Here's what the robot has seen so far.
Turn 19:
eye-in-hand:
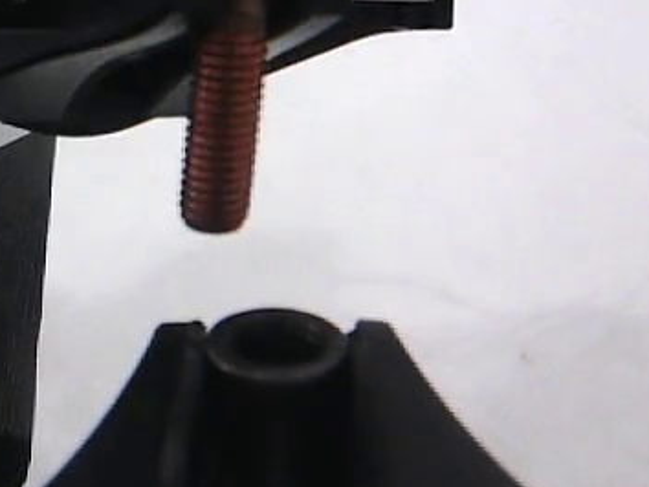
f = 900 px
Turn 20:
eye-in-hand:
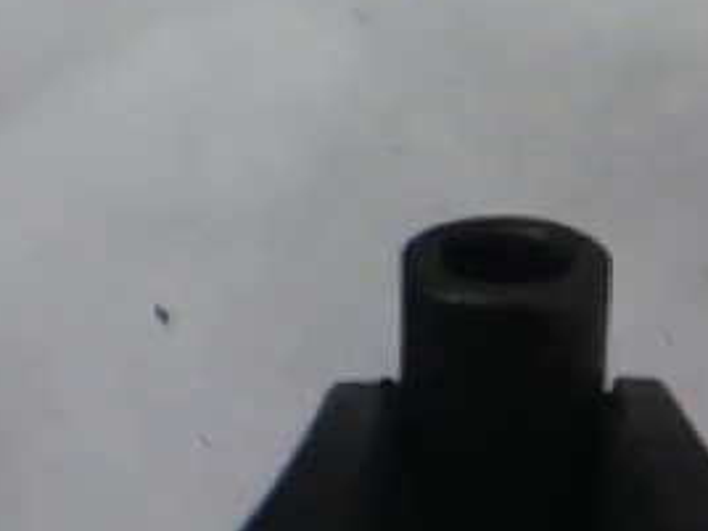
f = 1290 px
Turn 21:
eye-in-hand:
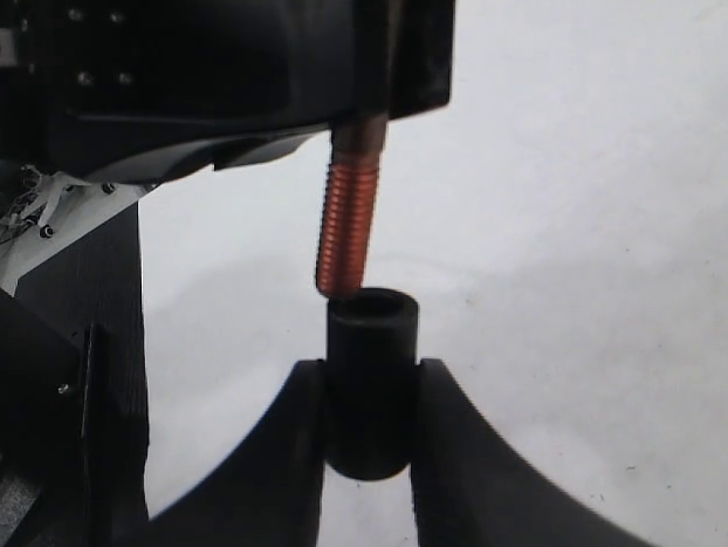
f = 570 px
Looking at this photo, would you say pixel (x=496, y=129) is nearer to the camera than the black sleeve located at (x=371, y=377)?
no
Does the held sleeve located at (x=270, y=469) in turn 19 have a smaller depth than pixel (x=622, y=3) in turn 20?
yes
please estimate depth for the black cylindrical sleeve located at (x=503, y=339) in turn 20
4.0 inches
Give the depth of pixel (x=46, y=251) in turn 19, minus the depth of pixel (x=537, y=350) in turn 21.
9.4 inches
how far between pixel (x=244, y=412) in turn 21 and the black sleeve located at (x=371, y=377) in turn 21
9.4 inches
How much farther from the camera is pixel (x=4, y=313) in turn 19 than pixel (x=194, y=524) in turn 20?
8.4 inches
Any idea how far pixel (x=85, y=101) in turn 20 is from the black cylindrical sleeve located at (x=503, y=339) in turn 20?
8.8 inches
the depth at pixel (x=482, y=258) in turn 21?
12.6 inches
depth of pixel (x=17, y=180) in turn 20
12.1 inches
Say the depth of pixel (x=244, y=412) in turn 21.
12.8 inches
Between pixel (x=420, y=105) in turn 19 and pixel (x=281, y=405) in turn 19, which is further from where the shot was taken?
pixel (x=420, y=105) in turn 19
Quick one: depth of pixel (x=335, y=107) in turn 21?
3.4 inches
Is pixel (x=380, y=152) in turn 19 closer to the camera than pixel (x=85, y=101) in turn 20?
no
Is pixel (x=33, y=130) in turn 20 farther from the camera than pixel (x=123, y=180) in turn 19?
no
